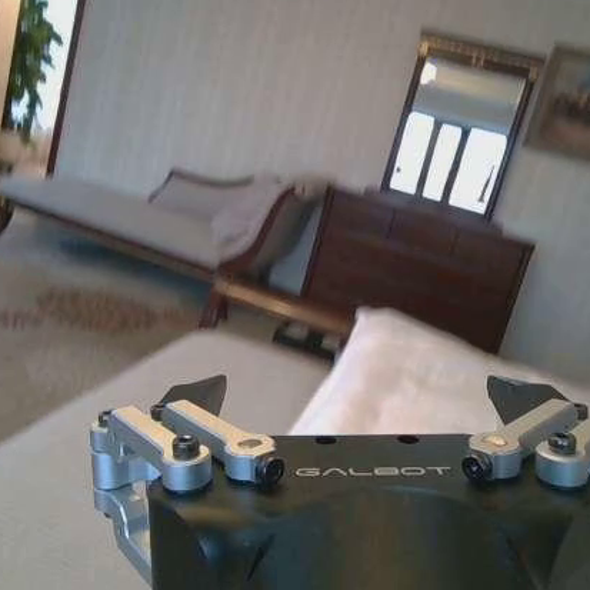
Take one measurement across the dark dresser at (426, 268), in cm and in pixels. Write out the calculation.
True span ≈ 113.2 cm
Edges: (317, 238), (517, 293)
Span in the image = √((517 − 317)² + (293 − 238)²) = 207 px
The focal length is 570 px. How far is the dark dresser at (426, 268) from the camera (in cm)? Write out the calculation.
Distance = focal length × true span ÷ span in the image = 570 × 113.2 ÷ 207 = 311.7 cm
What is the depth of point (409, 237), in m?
3.106
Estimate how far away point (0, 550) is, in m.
0.735
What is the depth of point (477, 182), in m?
3.424
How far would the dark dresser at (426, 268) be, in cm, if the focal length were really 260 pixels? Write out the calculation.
Distance = focal length × true span ÷ span in the image = 260 × 113.2 ÷ 207 = 142.2 cm
